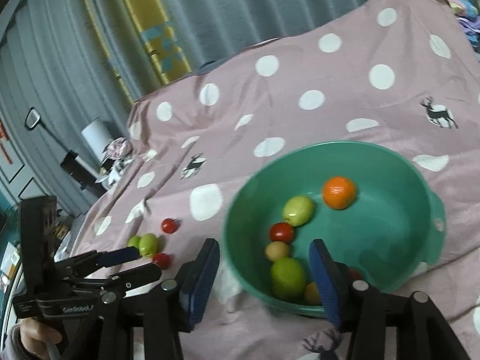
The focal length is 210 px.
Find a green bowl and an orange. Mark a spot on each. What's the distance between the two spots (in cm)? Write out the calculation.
Green bowl: at (415, 174), depth ≈ 17.1 cm
Orange: at (338, 192), depth ≈ 25.2 cm
Offset in the image plane ≈ 5.8 cm
Depth offset = 25.2 - 17.1 = 8.1 cm
Straight-line distance = √(offset in the image plane² + depth offset²) = √(5.8² + 8.1²) = 10.0 cm
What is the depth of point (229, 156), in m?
0.485
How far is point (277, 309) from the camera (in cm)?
17.6
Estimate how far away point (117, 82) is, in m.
0.947
